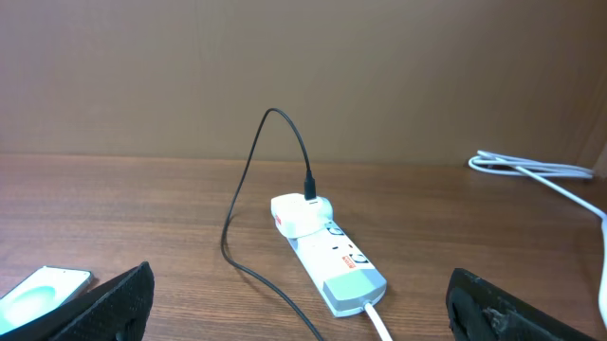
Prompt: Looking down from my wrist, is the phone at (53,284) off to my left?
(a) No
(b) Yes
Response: b

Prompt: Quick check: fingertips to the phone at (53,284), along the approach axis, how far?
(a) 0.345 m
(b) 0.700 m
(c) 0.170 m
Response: c

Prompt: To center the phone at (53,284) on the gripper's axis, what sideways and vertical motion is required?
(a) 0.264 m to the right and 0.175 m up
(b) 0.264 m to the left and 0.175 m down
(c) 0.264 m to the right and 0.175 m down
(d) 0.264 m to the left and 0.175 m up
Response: b

